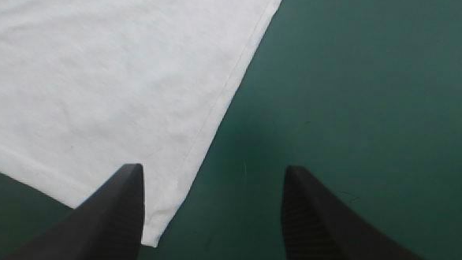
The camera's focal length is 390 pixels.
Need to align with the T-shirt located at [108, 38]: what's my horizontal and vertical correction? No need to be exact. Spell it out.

Three inches left, then zero inches up.

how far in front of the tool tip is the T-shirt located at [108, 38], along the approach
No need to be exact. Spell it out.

Eight inches.

